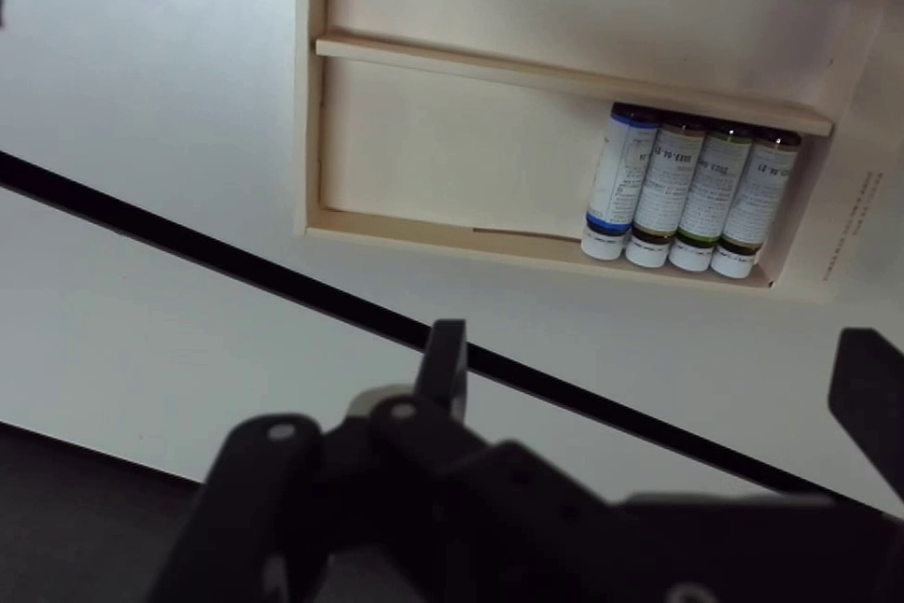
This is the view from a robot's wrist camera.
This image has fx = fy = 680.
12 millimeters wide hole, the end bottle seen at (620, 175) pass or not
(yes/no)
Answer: No
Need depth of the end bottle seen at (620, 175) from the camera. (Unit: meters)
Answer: Approx. 0.334 meters
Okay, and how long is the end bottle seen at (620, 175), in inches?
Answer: Approx. 3.2 inches
